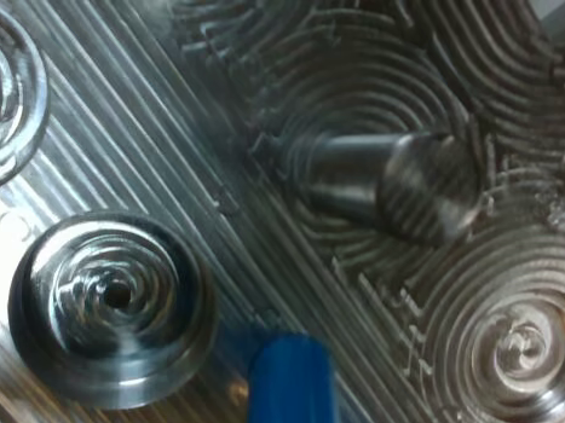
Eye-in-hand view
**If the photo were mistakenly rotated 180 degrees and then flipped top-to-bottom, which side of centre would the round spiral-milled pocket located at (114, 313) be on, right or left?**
Right.

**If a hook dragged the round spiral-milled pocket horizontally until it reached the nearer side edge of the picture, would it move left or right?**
Left.

